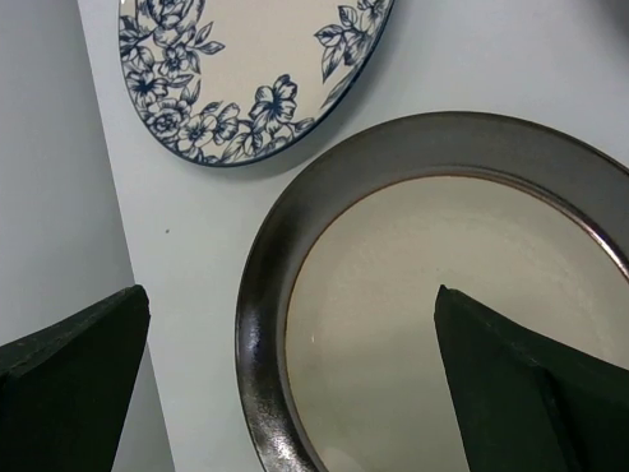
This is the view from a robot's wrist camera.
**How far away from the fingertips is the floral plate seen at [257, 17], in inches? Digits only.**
8.4

